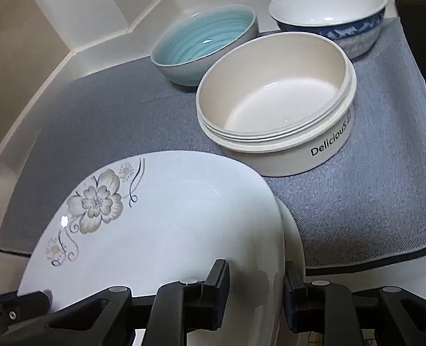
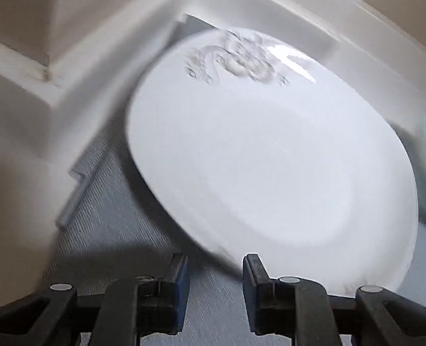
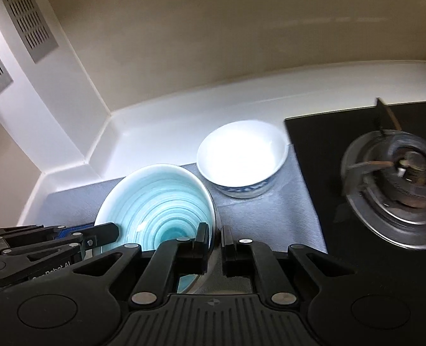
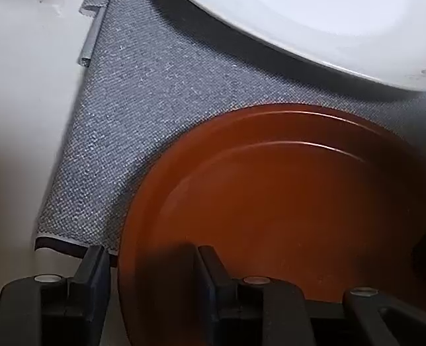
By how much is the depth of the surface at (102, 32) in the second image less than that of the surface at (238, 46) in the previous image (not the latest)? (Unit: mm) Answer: 202
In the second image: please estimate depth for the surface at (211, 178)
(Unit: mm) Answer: 212
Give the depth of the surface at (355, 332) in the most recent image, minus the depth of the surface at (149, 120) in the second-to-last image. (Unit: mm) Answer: -418
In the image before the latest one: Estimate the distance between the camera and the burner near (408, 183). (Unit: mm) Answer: 218
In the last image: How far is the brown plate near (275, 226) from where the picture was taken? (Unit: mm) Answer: 181
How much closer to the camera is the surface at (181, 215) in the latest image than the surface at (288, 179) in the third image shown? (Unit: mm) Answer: 133
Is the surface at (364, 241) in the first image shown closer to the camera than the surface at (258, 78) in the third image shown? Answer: yes
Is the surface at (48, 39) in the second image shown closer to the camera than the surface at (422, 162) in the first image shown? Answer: yes
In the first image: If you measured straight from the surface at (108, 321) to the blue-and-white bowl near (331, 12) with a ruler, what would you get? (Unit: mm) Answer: 349
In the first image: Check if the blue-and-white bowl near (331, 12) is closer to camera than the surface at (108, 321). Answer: no
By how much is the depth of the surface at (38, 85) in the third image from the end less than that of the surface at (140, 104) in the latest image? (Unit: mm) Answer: 40
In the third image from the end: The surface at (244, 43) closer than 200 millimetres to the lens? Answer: no
